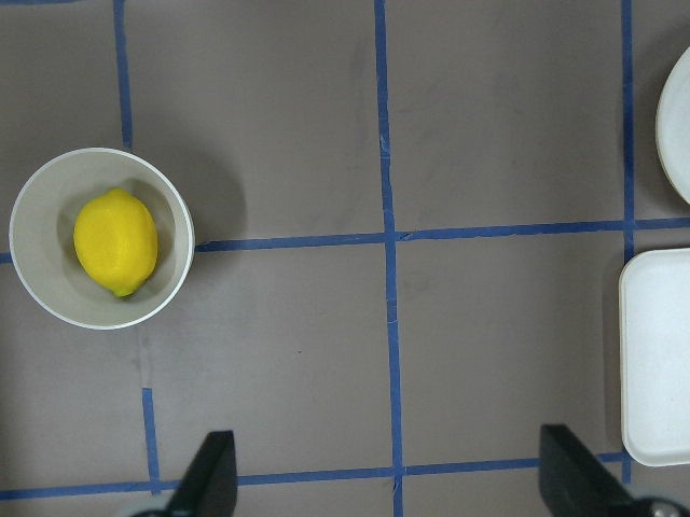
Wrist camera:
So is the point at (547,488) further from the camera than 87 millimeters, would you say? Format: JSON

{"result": true}

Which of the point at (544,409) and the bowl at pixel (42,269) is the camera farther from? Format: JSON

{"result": "point at (544,409)"}

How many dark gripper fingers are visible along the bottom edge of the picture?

Two gripper fingers.

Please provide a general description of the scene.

A grey-brown surface is marked with a grid of blue tape, and a white bowl holding a yellow lemon rests on the left. White items are partly visible along the right edge. Dark gripper fingers appear at the bottom of the picture.

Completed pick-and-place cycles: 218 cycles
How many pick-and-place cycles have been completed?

A total of 218 cycles have been completed.

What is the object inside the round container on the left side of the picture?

It is a yellow lemon.

